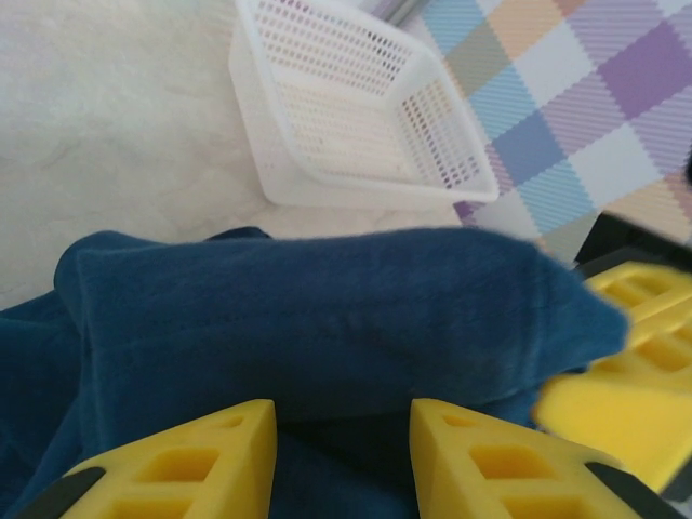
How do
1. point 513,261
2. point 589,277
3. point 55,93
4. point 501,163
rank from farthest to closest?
point 501,163 → point 55,93 → point 589,277 → point 513,261

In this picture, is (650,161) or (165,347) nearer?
(165,347)

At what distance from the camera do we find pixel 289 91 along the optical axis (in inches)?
21.50

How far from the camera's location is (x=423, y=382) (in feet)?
0.312

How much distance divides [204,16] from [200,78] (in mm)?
106

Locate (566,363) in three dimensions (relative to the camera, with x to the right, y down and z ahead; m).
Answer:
(0.051, 0.023, 0.095)

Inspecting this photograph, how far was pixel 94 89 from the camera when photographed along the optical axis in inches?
15.00

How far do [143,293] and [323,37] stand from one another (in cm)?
52.6

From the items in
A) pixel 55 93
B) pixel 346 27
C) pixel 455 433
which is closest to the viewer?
pixel 455 433

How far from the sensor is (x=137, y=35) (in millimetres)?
437

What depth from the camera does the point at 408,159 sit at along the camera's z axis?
645 millimetres

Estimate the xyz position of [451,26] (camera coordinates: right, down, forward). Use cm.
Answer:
(19.0, -40.0, 71.8)

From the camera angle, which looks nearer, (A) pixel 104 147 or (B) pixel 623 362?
(B) pixel 623 362

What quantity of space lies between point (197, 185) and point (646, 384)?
15.28 inches

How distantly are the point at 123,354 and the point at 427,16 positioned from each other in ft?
2.676

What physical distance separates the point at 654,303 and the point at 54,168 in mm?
389

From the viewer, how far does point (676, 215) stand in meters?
0.556

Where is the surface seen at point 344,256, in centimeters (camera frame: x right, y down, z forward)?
(0.1, -0.1, 9.8)

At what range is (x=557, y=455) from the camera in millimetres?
65

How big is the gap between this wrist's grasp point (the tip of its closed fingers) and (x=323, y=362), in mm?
13

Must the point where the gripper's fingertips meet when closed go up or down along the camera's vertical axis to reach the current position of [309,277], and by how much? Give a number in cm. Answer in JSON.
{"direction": "up", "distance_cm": 3.2}

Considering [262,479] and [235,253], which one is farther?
[235,253]

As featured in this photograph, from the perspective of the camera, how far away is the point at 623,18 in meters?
0.558

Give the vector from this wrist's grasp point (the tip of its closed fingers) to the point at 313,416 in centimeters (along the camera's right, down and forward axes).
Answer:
(-0.7, 0.1, 0.5)

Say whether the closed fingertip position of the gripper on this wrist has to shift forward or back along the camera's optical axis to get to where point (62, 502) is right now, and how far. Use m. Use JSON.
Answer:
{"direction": "back", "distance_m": 0.037}

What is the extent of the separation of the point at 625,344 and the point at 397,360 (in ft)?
0.179

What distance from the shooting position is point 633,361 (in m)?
0.101
